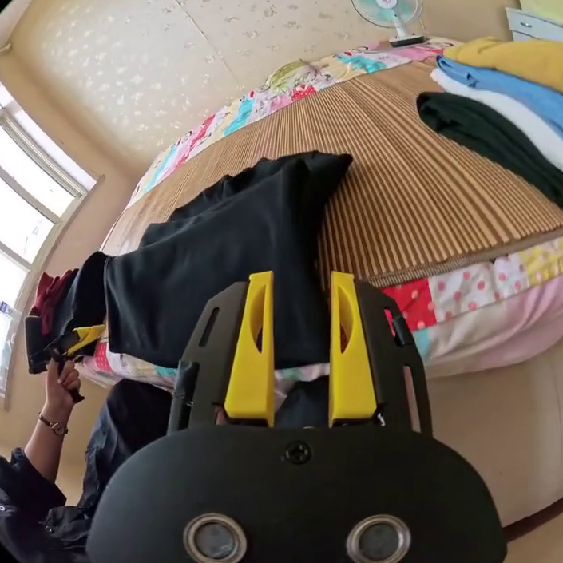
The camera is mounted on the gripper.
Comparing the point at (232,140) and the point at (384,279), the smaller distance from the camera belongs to the point at (384,279).
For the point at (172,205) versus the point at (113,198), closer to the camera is the point at (172,205).
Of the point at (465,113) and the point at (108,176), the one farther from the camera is the point at (108,176).
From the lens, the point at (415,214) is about 10.5 inches away.
